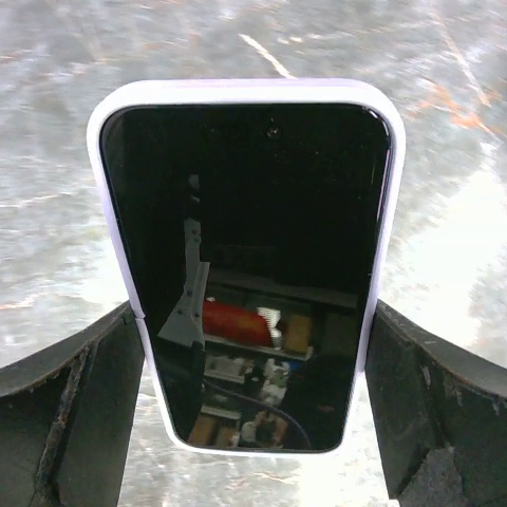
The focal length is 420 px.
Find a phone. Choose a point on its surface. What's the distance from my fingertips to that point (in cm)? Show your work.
Where the fingertips would meet: at (255, 306), depth ≈ 14.9 cm
Phone: at (248, 192), depth ≈ 11.0 cm
Forward = object depth − fingertip depth = 11.0 − 14.9 = -3.9 cm
Right of the fingertips ≈ -0.1 cm
Down from the fingertips ≈ -3.5 cm
Total distance = √(forward² + right² + down²) = √((-3.9)² + (-0.1)² + (-3.5)²) = 5.2 cm
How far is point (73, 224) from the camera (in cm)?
22.4
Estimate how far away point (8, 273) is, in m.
0.226
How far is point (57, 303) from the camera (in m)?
0.232
